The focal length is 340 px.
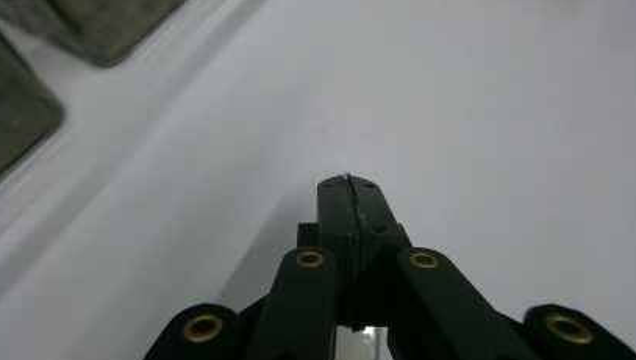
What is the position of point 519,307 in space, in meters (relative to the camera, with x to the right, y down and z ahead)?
(0.071, 0.045, 0.118)

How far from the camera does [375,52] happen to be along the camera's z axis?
0.539ft

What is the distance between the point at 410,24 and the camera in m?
0.175

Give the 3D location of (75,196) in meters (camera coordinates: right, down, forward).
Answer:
(-0.087, 0.006, 0.120)

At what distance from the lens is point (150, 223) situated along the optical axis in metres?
0.118

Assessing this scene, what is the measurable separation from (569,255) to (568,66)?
0.338 feet

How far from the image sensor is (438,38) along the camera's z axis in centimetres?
17.3

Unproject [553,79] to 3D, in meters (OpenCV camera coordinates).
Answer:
(0.118, -0.050, 0.169)

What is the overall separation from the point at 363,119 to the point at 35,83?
12.1cm

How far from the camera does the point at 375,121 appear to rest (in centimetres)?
14.7

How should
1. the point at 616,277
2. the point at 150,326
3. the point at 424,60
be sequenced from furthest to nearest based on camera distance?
1. the point at 424,60
2. the point at 616,277
3. the point at 150,326

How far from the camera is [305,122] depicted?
0.468 feet

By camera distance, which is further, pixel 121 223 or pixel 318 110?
pixel 318 110

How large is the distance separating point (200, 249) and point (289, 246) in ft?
0.101

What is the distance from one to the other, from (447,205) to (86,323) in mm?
131

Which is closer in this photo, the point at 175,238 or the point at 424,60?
the point at 175,238

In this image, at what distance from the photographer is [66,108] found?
0.134m

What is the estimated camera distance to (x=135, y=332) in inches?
4.07

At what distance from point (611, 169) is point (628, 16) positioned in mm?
113

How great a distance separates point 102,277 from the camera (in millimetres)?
109

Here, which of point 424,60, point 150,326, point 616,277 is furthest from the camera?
point 424,60

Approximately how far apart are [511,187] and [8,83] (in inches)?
7.28
